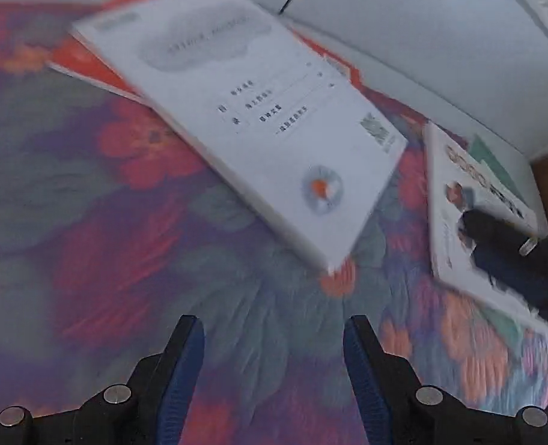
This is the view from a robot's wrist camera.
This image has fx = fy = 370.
i need the depth for the orange book located at (88, 60)
[a] 2.7 cm
[b] 9.9 cm
[c] 5.2 cm
[d] 18.9 cm
d
From where the camera stands, is the flowered cloth located at (34, 214) or the white book located at (250, 118) closer?
[a] the white book
[b] the flowered cloth
b
Tell me how far it is between the white book located at (250, 118) and the flowered cloth located at (34, 214).
[a] 23.6 cm
[b] 13.6 cm
[c] 7.9 cm
[d] 40.8 cm
b
What is the distance between the camera and point (521, 1)?
[a] 41.4 cm
[b] 28.0 cm
b
Could you work out the distance between point (39, 409) and the orange book located at (88, 60)?
[a] 160.0 cm
[b] 38.6 cm
[c] 19.0 cm
[d] 78.6 cm
c
